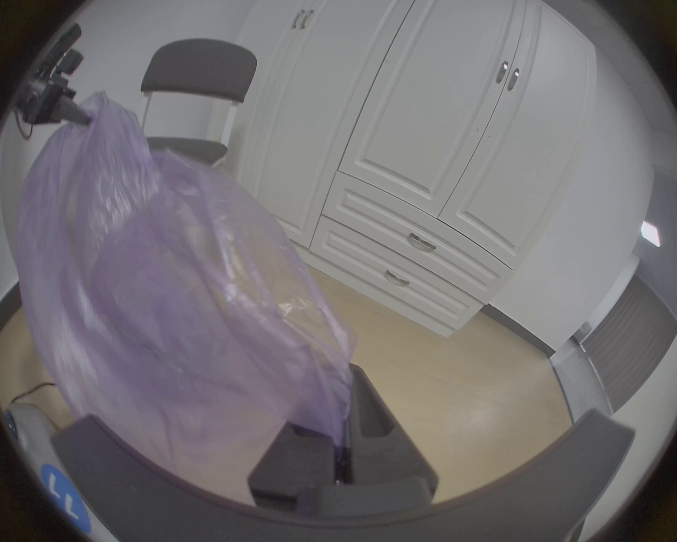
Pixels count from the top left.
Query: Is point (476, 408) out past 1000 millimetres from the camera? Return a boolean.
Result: False
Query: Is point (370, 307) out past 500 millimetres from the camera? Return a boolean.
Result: True
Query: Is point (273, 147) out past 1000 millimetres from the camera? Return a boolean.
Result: False
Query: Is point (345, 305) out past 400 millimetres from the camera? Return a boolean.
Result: True
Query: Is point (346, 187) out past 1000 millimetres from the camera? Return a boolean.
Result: False
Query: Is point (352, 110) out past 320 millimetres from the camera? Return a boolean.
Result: True
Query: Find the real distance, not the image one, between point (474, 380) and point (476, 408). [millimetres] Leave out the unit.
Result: 146
